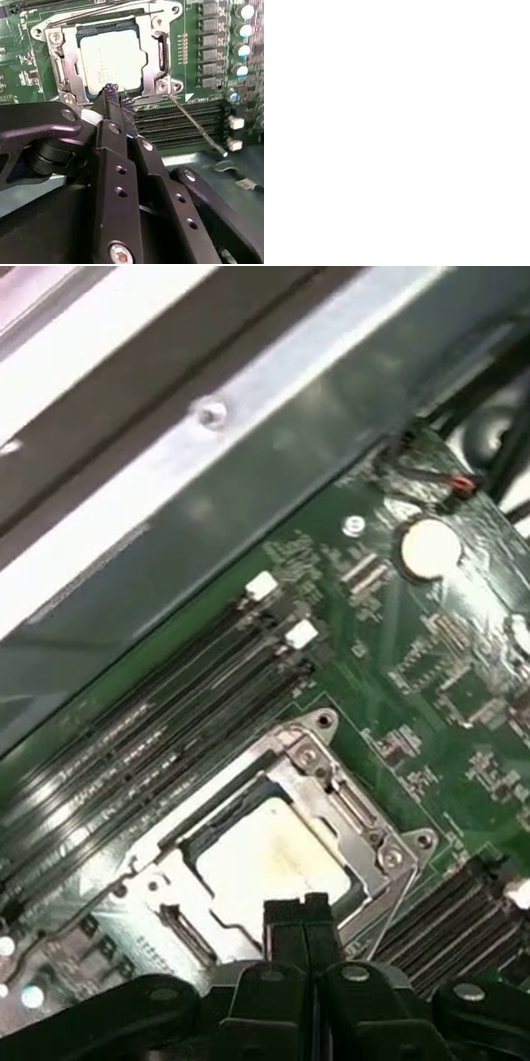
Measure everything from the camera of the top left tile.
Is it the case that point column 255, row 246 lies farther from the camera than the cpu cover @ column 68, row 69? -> No
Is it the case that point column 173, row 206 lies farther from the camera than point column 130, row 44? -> No
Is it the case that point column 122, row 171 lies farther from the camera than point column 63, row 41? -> No
